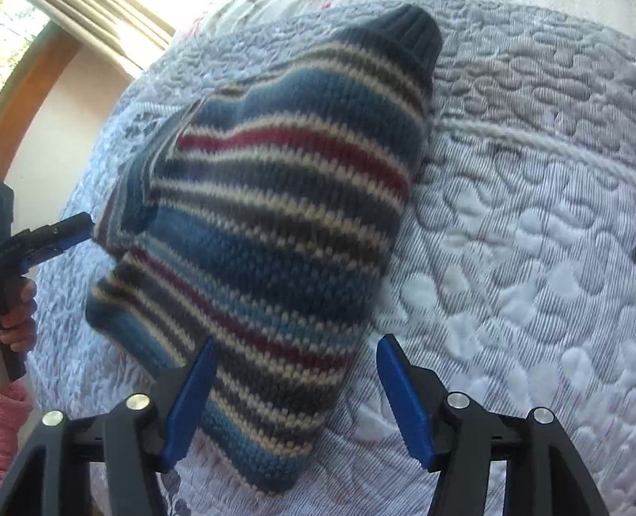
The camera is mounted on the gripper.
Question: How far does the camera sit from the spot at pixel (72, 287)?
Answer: 36.1 cm.

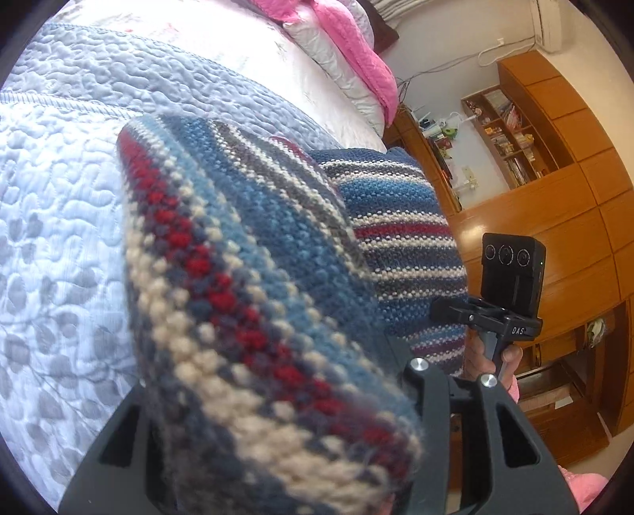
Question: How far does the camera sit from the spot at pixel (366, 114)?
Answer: 86.7 cm.

